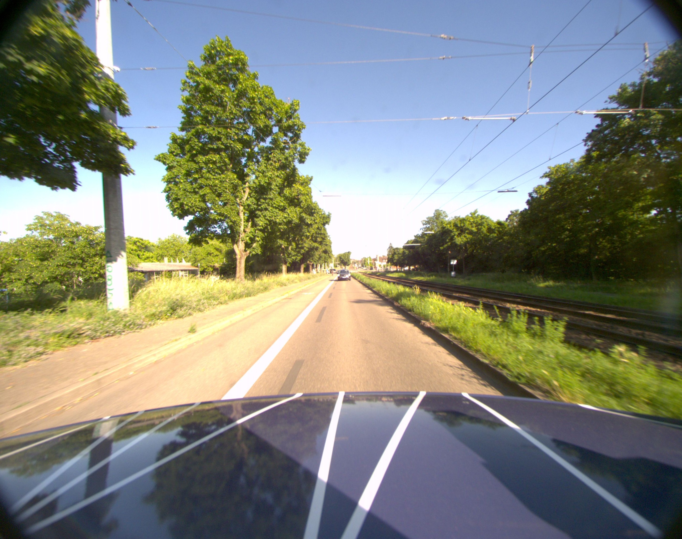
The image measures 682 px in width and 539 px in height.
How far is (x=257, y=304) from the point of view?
11427 mm

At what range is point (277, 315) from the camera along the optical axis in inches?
368

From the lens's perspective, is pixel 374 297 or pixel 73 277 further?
pixel 73 277

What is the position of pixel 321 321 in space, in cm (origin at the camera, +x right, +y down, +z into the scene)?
(-68, 161, 788)

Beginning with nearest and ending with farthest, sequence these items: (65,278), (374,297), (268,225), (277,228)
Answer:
1. (374,297)
2. (268,225)
3. (277,228)
4. (65,278)

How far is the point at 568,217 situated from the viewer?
79.5 feet

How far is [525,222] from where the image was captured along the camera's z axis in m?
24.1

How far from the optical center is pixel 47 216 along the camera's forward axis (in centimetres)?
2633

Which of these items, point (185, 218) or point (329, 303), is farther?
point (185, 218)

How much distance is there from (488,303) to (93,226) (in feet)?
123

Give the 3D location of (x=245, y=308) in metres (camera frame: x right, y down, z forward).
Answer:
(-4.16, 1.55, 10.26)

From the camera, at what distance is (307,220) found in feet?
56.3

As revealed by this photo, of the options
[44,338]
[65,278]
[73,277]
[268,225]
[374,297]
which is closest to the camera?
[44,338]

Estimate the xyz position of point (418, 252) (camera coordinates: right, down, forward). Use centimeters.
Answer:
(2077, -530, 6511)

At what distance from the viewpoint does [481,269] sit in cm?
4231

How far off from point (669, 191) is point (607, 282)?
1224cm

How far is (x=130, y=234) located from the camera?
70378mm

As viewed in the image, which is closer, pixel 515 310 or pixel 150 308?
pixel 150 308

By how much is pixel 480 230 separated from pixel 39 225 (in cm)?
5688

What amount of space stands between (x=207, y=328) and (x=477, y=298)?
12.8 m

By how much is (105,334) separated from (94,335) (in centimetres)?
19

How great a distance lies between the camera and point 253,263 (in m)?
39.5

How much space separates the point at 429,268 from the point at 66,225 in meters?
70.3
